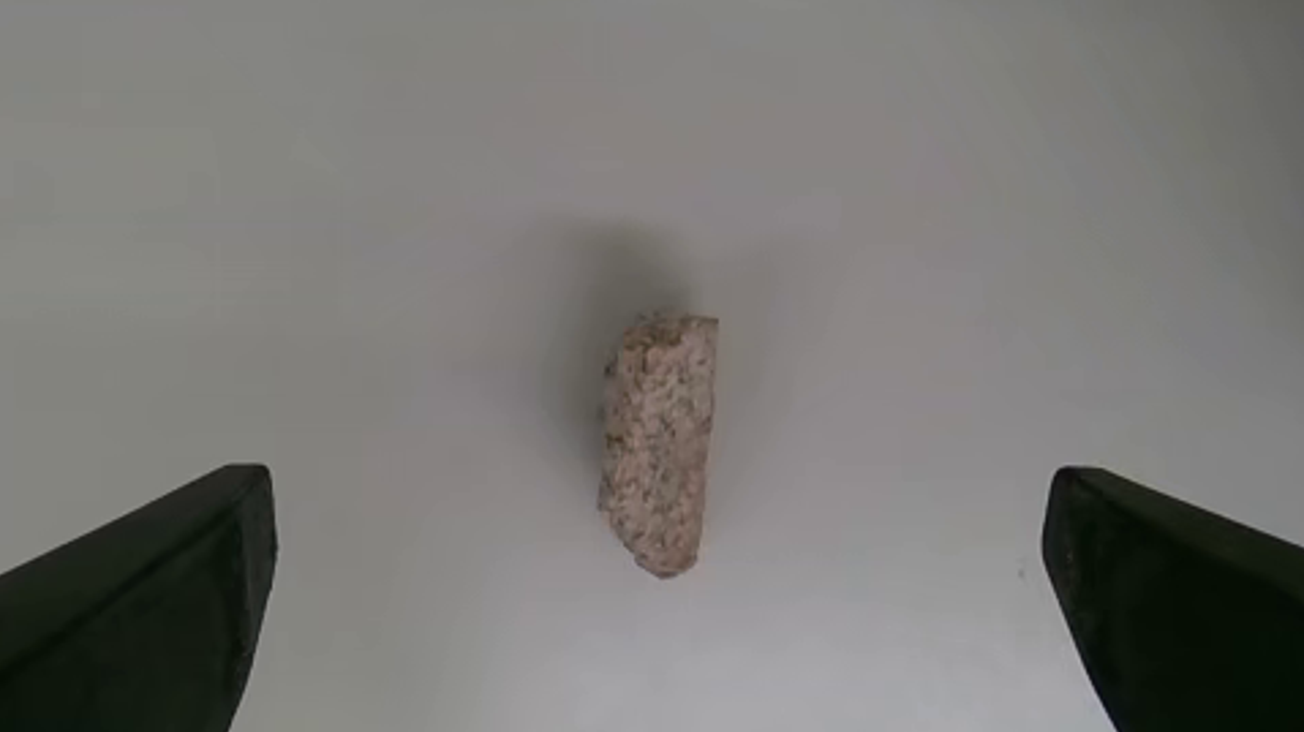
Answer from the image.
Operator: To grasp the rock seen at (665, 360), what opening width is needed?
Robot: 2.3cm
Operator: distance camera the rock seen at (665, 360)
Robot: 23.8cm
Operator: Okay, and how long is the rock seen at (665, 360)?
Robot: 6.0cm
